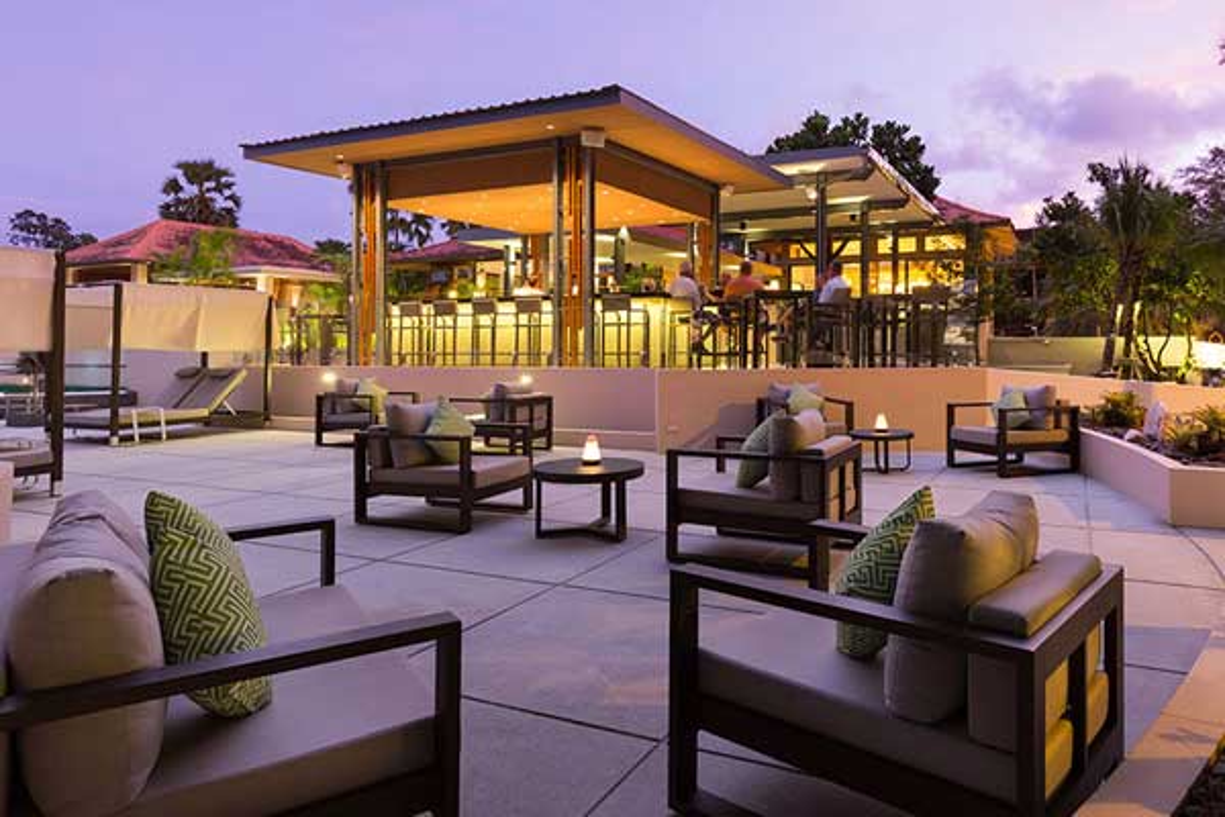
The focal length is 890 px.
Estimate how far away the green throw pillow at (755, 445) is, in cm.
473.8
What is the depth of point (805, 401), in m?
8.020
